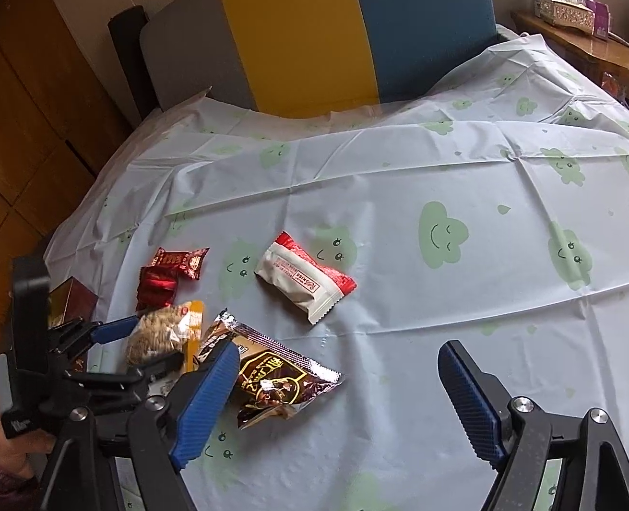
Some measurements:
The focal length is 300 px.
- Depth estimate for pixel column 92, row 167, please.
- about 103.5 centimeters
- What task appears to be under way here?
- Grippers seem to be picking up or sorting small snack packets on a covered surface.
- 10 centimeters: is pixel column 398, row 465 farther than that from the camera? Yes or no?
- yes
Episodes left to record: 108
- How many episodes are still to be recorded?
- 108 episodes
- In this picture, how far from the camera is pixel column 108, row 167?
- about 69.9 centimeters
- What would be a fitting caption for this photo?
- Wrapped snacks lie on a pale cloud-patterned sheet between black and blue grippers.
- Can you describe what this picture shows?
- Several packaged snacks rest on a white sheet printed with smiling green clouds, with black grippers with blue pads in the foreground and a grey, yellow and blue panel behind.
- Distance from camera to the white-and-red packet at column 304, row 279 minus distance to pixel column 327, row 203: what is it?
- about -6.0 centimeters
